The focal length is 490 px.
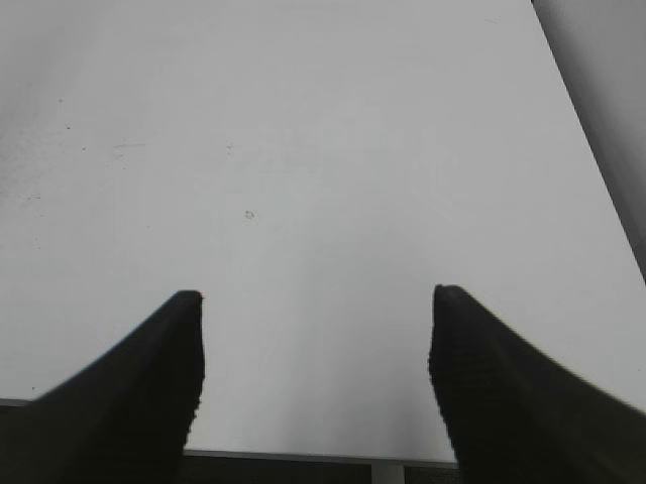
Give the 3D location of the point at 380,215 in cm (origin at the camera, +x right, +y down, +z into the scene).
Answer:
(4.6, -0.7, 41.2)

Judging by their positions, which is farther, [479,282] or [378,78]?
[378,78]

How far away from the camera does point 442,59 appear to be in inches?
21.27

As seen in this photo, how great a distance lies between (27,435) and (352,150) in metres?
0.406

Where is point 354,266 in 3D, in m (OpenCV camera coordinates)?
(0.023, 0.033, 0.381)

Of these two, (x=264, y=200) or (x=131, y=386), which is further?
(x=264, y=200)

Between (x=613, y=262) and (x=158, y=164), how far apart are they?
38.3cm

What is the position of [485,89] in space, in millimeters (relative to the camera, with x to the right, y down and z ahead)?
(165, -139, 514)

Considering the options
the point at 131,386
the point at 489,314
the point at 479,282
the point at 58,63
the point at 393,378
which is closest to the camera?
the point at 131,386

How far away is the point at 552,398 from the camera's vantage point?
7.4 cm

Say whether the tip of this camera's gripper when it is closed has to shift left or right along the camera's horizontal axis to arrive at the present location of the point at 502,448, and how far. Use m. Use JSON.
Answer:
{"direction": "right", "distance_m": 0.030}

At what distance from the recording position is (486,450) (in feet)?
0.294

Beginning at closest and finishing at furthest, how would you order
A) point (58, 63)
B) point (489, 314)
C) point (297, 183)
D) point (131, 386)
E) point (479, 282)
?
point (131, 386)
point (489, 314)
point (479, 282)
point (297, 183)
point (58, 63)

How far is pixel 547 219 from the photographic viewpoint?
416mm

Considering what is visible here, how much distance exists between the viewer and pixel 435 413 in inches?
12.55

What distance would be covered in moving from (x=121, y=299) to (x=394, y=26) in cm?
42.1

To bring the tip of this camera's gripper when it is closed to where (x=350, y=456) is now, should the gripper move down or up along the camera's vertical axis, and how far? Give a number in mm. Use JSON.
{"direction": "down", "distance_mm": 116}

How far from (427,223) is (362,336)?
0.115 m

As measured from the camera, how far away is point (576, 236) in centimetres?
40.6

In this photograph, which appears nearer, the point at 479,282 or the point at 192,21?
the point at 479,282

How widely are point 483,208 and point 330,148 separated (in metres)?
0.145

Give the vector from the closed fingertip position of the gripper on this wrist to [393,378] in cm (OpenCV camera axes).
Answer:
(4.6, 7.8, 21.0)

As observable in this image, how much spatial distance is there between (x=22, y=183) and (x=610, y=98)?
558 millimetres

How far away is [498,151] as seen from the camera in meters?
0.461

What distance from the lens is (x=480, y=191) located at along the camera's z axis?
432 mm

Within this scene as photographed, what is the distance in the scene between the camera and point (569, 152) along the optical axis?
465mm

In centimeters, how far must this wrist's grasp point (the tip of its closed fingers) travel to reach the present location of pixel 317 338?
23.1
